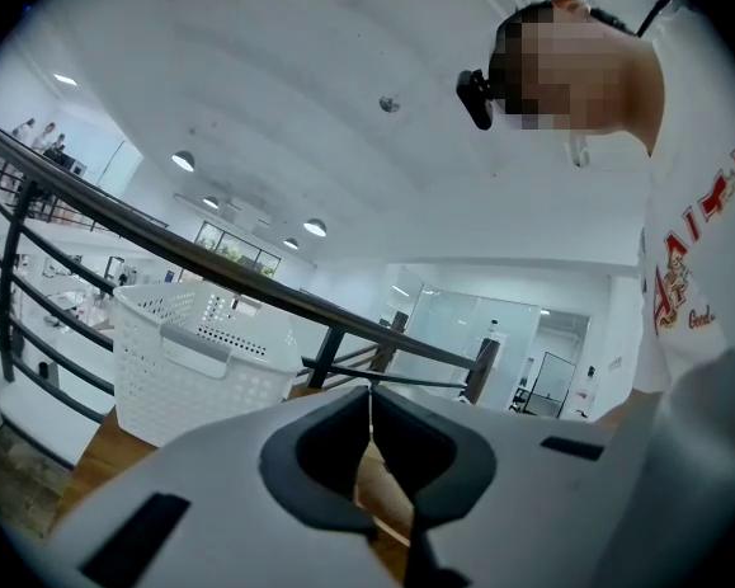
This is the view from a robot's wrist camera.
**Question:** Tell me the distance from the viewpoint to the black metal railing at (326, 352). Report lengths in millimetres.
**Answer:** 721 mm

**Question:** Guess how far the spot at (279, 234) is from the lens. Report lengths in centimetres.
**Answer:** 592.0 cm

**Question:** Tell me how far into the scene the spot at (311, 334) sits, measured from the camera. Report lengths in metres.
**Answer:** 2.188 m

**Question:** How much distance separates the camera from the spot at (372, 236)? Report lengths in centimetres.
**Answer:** 421.3 cm

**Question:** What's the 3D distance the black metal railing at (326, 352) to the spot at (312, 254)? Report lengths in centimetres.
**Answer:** 617.3 cm

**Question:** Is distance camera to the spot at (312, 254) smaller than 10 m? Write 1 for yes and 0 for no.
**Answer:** 1

